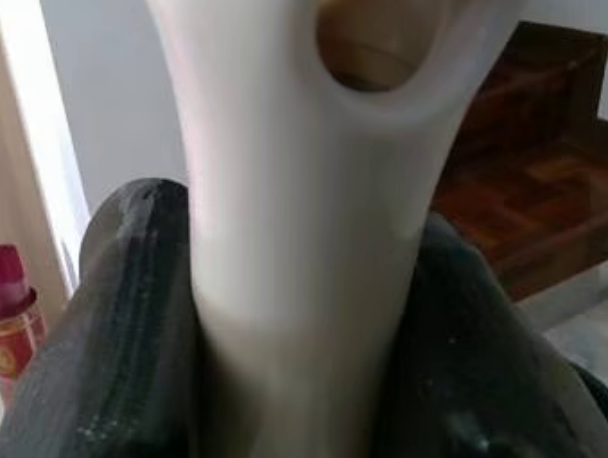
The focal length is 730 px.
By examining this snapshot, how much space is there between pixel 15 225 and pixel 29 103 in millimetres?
288

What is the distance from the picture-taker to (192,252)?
0.219ft

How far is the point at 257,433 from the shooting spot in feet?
0.242

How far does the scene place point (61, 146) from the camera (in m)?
0.799

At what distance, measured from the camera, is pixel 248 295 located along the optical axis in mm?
64

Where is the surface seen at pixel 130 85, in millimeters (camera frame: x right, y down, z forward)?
(-188, -155, 762)

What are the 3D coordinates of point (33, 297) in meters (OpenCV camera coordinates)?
(-0.409, 0.103, 1.071)

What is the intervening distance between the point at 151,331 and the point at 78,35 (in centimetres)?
71.9

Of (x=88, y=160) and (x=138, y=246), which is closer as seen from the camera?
(x=138, y=246)

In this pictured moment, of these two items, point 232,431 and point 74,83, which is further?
point 74,83

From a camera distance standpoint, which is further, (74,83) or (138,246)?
(74,83)

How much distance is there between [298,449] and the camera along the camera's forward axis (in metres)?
0.075

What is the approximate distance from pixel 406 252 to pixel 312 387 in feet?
0.052

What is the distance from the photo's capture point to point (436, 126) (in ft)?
0.202

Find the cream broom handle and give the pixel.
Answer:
(334, 63)

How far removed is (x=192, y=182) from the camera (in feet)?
0.204

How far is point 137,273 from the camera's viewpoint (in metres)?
0.065
